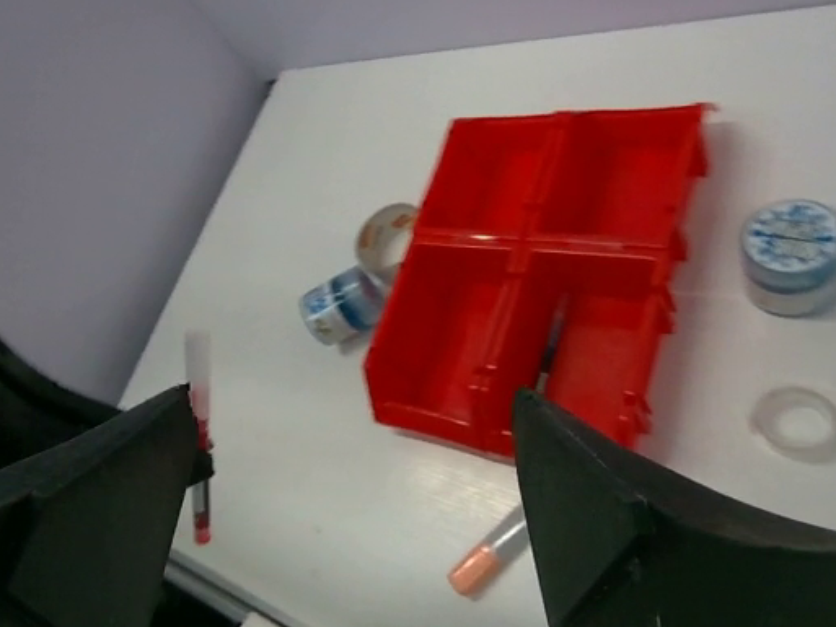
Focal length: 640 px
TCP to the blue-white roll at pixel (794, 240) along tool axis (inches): 10.1
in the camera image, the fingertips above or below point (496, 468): above
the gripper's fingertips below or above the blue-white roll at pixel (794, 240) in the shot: below
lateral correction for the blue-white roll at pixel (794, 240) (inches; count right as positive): 11.9
